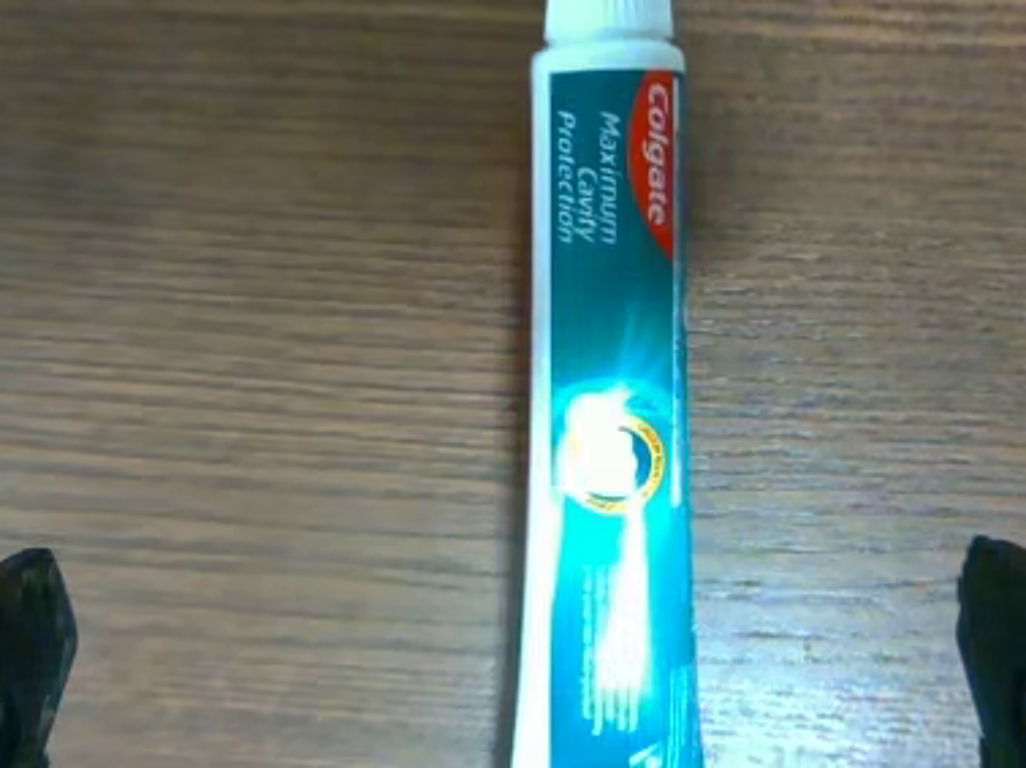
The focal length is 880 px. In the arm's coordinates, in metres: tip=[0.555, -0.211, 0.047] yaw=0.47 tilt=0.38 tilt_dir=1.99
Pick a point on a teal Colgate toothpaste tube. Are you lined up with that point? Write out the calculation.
Teal Colgate toothpaste tube: at (603, 663)
Going straight down, the gripper lands at: (485, 471)
Error right in the image ≈ 0.018 m
Error up in the image ≈ -0.026 m
Image right, in the arm's axes = (cos(yaw), sin(yaw)) = (cos(0.47), sin(0.47)) = (0.892, 0.453)
Image up, in the arm's axes = (-sin(yaw), cos(yaw)) = (-0.453, 0.892)
Move = error right × image right + error up × image up = 0.018 × (0.892, 0.453) + (-0.026) × (-0.453, 0.892) = (0.028, -0.015) m
Goal = tip + move = (0.555, -0.211) + (0.028, -0.015) = (0.583, -0.226) m
Distance to move = √(0.028² + (-0.015)²) = 0.032 m
Lined up (within 0.02 m)? 0.032 ≥ 0.02, so no
